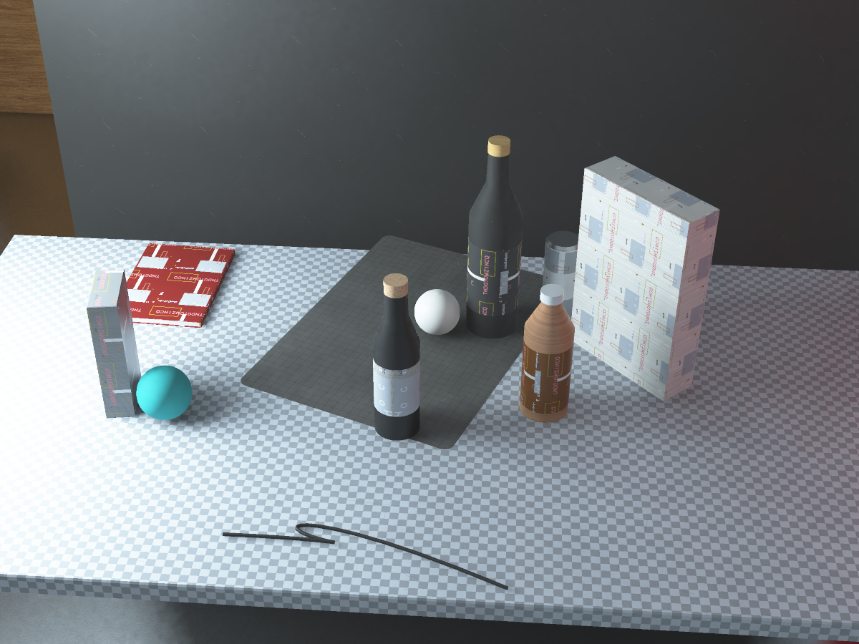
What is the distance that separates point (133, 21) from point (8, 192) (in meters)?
1.604

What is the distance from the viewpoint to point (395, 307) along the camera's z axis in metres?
1.537

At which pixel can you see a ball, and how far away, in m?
[437,312], 1.790 m

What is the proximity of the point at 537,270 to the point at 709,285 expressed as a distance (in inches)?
10.47

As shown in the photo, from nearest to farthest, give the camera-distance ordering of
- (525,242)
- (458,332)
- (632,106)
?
1. (458,332)
2. (632,106)
3. (525,242)

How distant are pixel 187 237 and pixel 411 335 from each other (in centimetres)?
93.4

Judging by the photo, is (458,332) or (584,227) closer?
(584,227)

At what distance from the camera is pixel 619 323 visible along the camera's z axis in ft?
5.659

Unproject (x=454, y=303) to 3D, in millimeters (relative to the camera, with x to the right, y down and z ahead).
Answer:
(37, -26, 1806)

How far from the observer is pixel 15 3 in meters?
3.773

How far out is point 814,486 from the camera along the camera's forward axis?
1.573 metres

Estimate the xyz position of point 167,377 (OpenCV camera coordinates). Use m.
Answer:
(-0.341, 0.072, 1.634)

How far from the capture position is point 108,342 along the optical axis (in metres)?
1.604

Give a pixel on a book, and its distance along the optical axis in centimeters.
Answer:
(177, 283), 192.3 centimeters

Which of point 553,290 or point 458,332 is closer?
point 553,290

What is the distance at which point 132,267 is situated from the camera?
6.496 ft

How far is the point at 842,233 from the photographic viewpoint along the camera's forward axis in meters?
2.267

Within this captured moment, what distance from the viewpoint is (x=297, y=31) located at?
211.9cm

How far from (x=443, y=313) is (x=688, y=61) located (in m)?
0.667
